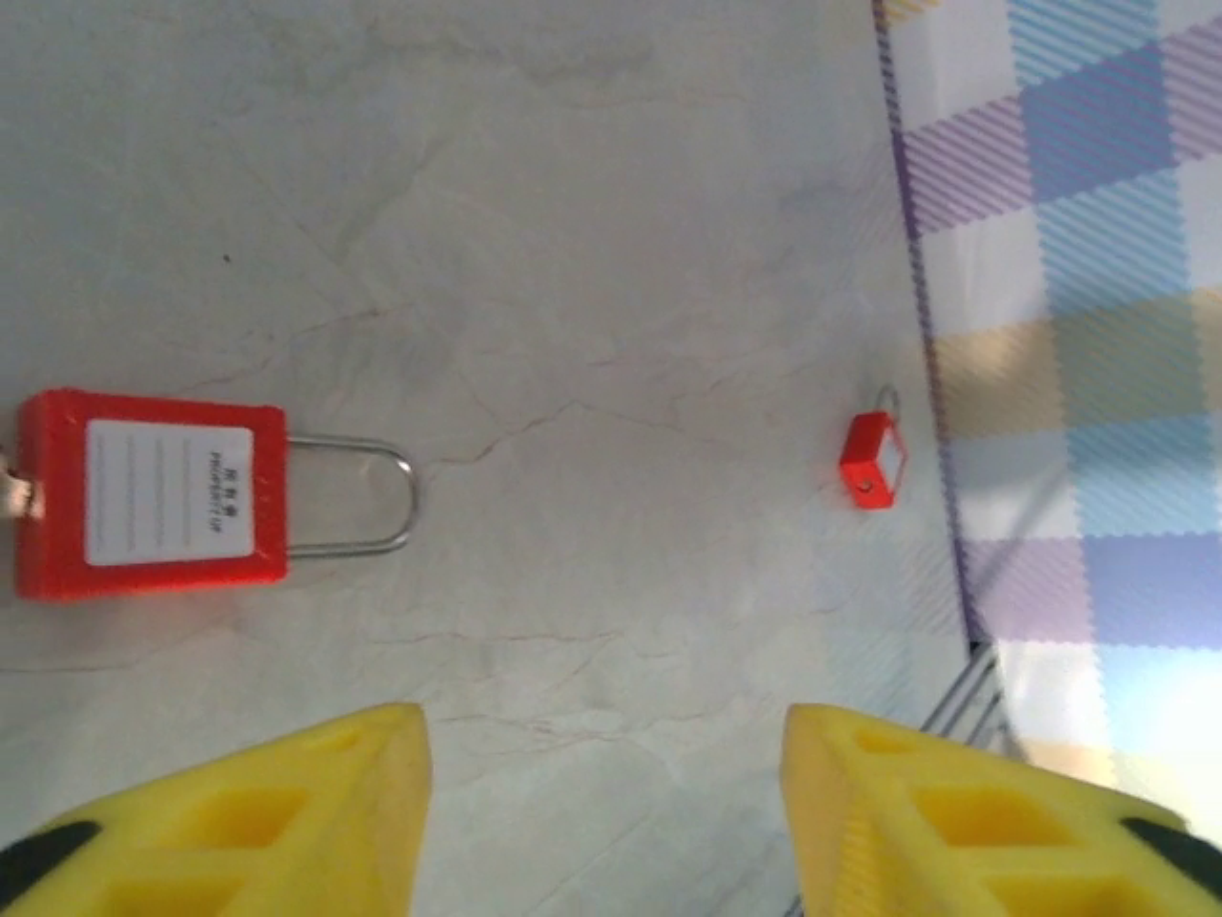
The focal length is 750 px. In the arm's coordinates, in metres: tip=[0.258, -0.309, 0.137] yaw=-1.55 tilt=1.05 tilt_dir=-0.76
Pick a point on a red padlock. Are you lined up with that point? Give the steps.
Red padlock: at (155, 491)
Spot straight below the gripper: (199, 692)
Gap right in the picture: about -0.020 m
Gap up in the picture: about 0.040 m
Picture right, in the arm's axes = (cos(yaw), sin(yaw)) = (cos(-1.55), sin(-1.55)) = (0.021, -1.000)
Picture up, in the arm's axes = (-sin(yaw), cos(yaw)) = (1.000, 0.021)
Move = gap right * picture right + gap up * picture up = -0.020 * (0.021, -1.000) + 0.040 * (1.000, 0.021) = (0.040, 0.021) m
Target = tip + move = (0.258, -0.309) + (0.040, 0.021) = (0.298, -0.288) m
Length of the move = sqrt(0.040^2 + 0.021^2) = 0.045 m
Lined up (within 0.02 m)? 0.045 >= 0.02, so no
